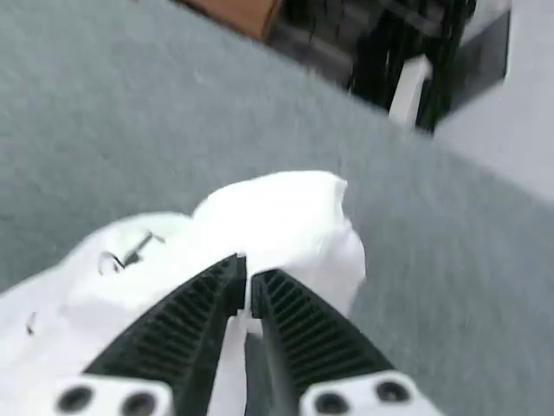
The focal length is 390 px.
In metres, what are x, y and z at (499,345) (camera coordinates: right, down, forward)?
(0.204, 0.128, 0.354)

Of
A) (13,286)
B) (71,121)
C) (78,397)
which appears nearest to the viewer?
(78,397)

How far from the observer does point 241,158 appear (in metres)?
0.34

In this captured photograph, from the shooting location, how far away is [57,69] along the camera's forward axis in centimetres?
31.7

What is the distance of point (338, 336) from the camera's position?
96 mm

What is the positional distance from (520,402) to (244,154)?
1.070 feet

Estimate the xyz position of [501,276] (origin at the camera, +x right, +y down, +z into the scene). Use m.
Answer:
(0.216, 0.069, 0.372)

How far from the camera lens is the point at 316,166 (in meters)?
0.35

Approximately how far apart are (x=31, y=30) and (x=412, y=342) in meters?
0.41

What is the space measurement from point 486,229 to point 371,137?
0.465 feet

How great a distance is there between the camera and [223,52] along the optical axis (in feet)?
1.17

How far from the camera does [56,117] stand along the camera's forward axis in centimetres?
30.7

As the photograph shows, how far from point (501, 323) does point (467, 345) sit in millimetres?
43

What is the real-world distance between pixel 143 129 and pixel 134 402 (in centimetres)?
27.7

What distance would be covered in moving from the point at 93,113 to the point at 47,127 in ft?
0.12

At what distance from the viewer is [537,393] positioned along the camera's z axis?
35.2 centimetres

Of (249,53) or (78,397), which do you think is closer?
(78,397)

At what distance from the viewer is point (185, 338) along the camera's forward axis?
3.64 inches

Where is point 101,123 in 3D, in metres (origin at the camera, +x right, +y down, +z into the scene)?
(-0.136, -0.063, 0.314)

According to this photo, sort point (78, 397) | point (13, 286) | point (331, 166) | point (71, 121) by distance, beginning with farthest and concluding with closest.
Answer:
point (331, 166) > point (71, 121) > point (13, 286) > point (78, 397)

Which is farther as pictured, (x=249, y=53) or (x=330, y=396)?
(x=249, y=53)

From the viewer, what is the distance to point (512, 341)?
35.8cm

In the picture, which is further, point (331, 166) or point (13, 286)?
point (331, 166)
